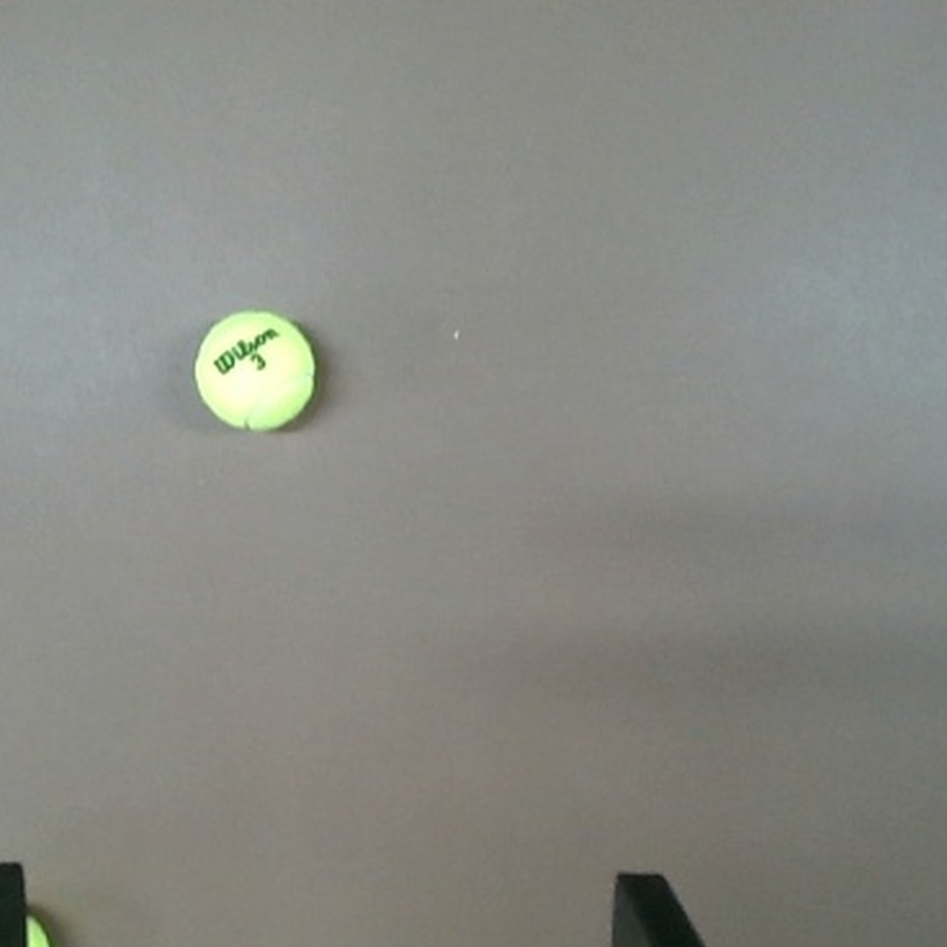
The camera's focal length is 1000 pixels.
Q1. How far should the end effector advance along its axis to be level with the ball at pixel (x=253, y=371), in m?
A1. roughly 0.414m

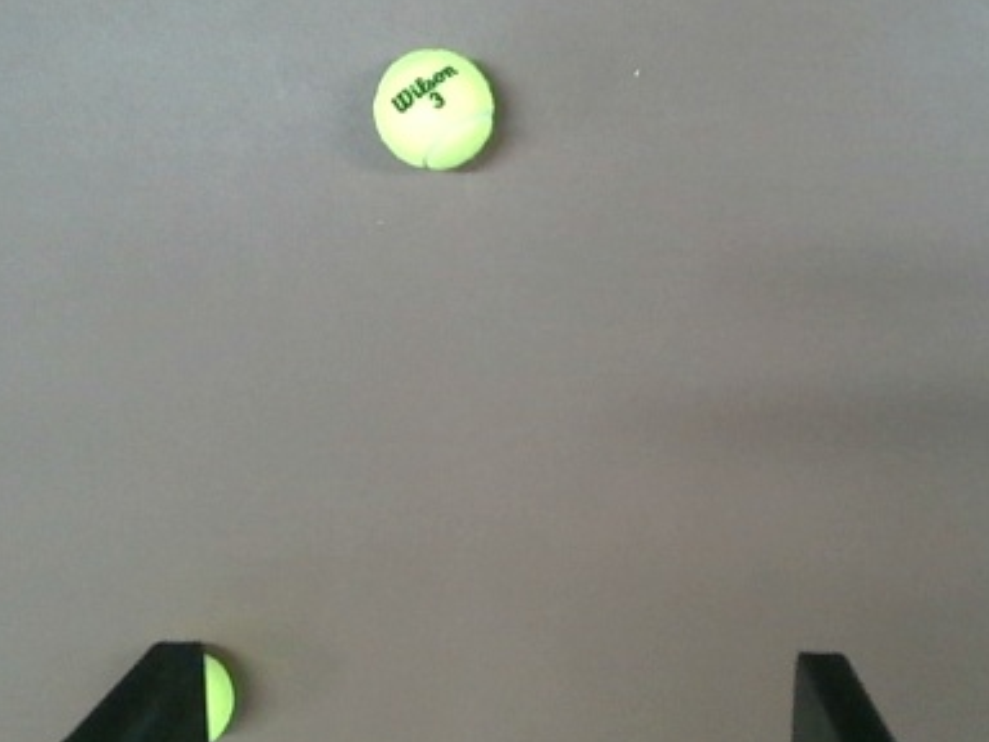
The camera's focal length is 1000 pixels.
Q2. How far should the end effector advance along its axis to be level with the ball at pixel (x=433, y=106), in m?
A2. roughly 0.409m

